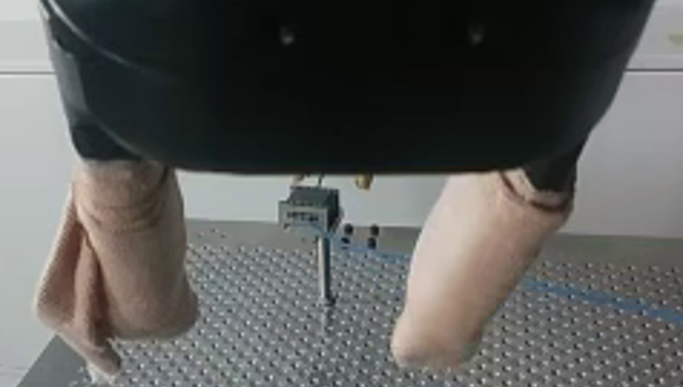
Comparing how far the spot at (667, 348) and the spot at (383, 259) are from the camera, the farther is the spot at (383, 259).
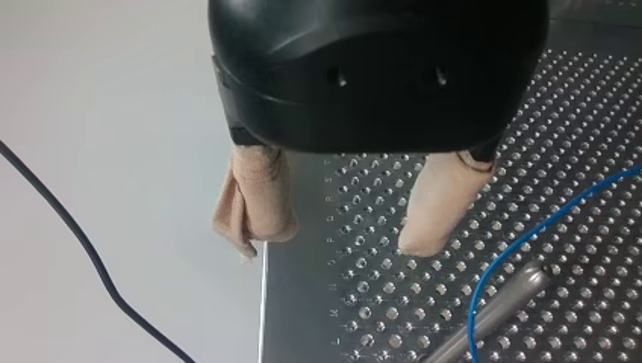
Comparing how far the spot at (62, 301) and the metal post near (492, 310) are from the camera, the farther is the spot at (62, 301).
